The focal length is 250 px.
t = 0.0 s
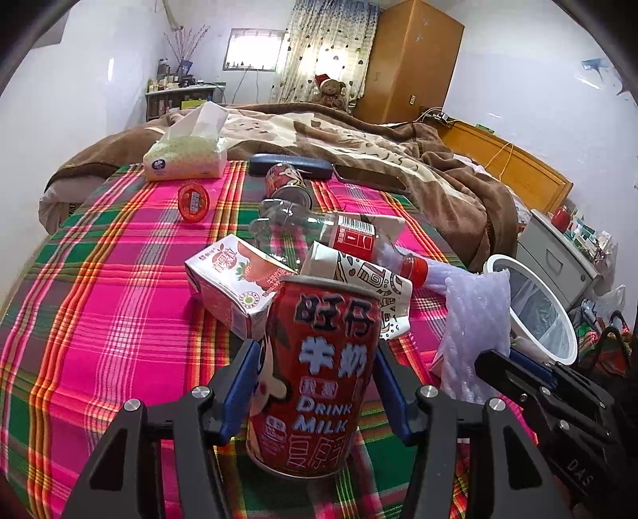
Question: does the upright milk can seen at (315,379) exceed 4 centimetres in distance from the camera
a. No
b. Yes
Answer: b

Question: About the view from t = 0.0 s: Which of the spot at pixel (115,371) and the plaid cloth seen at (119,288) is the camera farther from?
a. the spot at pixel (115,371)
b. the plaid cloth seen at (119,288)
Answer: b

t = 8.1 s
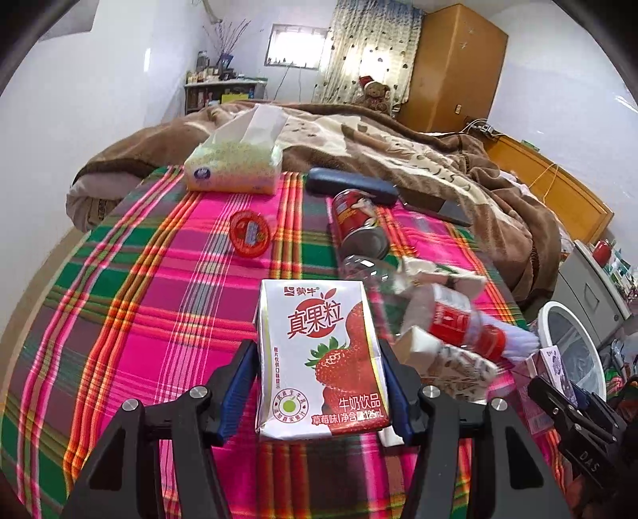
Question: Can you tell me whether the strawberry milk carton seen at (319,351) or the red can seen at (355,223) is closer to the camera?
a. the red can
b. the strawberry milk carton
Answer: b

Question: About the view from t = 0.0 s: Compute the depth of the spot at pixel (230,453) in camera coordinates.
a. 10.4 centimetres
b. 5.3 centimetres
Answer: a

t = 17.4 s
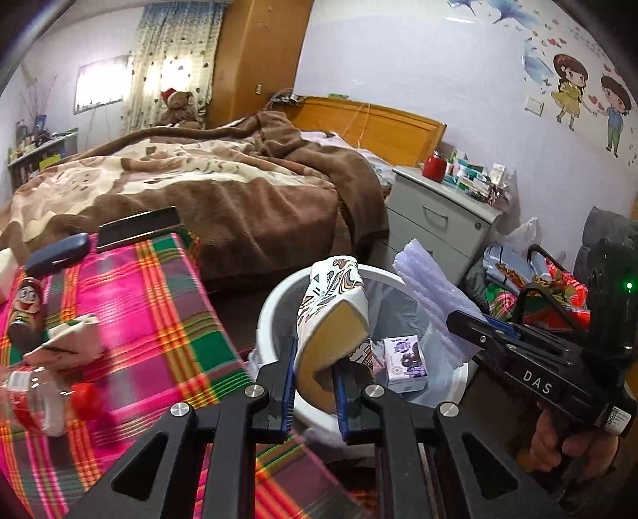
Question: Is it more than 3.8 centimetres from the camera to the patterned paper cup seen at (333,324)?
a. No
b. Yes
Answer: b

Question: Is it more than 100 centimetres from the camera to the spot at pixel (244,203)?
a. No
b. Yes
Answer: a

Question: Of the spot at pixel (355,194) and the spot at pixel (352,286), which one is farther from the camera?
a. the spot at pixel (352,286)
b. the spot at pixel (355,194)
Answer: b

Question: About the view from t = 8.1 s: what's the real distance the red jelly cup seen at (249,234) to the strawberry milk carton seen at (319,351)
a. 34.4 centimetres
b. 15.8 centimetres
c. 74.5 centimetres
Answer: b

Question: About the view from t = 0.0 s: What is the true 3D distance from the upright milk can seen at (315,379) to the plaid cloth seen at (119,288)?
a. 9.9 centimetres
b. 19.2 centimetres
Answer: b

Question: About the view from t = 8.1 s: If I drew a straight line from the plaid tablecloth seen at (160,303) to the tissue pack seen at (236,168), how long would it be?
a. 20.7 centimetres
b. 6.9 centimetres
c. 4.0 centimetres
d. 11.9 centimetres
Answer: a

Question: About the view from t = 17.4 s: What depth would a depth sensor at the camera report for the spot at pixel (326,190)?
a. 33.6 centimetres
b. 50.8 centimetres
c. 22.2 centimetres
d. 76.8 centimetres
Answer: d

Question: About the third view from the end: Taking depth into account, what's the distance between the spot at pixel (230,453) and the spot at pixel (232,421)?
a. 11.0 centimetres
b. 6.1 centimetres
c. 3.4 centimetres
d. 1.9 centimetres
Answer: b

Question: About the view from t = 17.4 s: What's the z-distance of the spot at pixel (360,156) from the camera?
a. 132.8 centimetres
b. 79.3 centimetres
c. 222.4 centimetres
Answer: b

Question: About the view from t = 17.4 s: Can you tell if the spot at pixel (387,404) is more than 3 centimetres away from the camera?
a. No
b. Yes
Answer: b

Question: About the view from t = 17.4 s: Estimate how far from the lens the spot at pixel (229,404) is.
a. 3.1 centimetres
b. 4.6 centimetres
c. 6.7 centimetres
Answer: c

